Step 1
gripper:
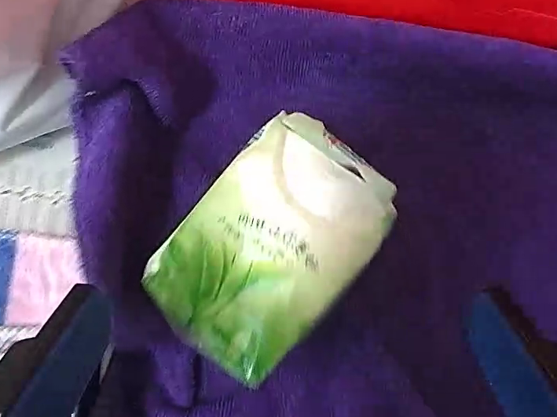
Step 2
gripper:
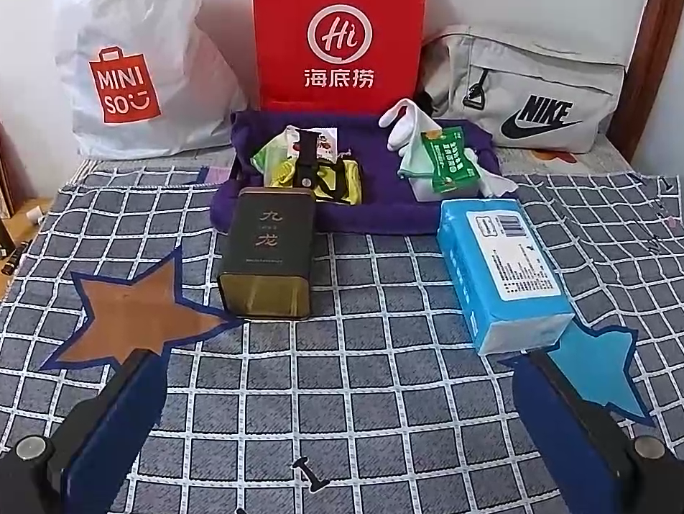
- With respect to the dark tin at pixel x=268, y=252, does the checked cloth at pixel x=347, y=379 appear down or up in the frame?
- Down.
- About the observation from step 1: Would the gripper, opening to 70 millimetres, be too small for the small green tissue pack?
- No.
